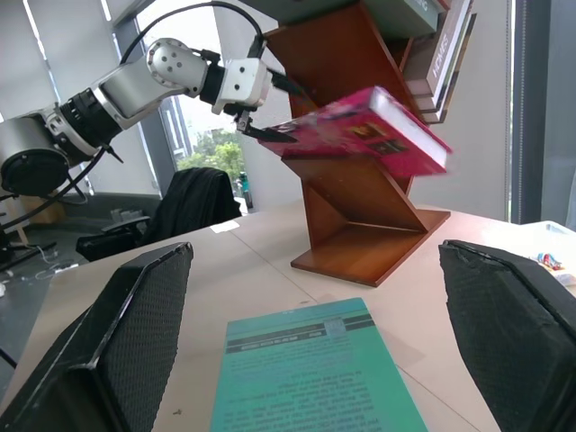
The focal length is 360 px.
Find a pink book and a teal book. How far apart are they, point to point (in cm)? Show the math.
Pink book: pixel (366, 121), depth ≈ 35.7 cm
Teal book: pixel (312, 368), depth ≈ 33.2 cm
Difference across the image ≈ 24.4 cm
Depth difference = 35.7 - 33.2 = 2.5 cm
Straight-line distance = √(difference across the image² + depth difference²) = √(24.4² + 2.5²) = 24.5 cm
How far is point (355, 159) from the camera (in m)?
0.447
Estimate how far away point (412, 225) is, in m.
0.582
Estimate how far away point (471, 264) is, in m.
0.084
